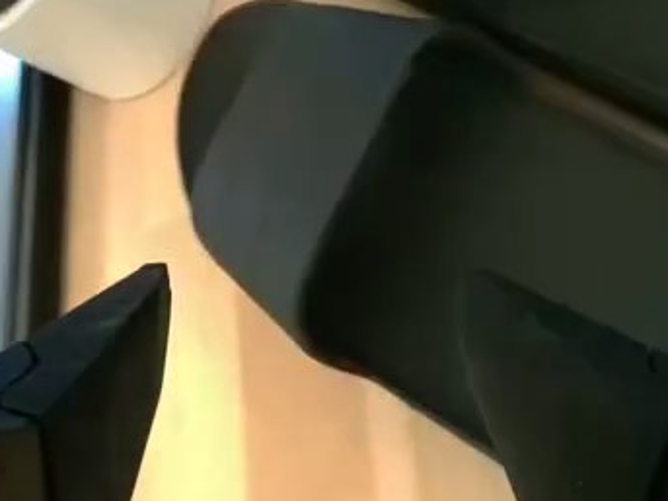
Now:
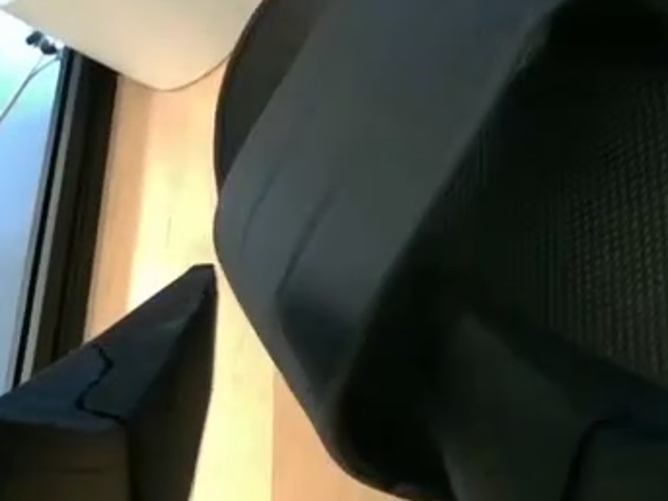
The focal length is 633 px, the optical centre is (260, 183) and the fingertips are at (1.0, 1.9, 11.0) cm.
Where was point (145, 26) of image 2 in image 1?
[103, 48]
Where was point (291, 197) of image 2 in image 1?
[245, 197]
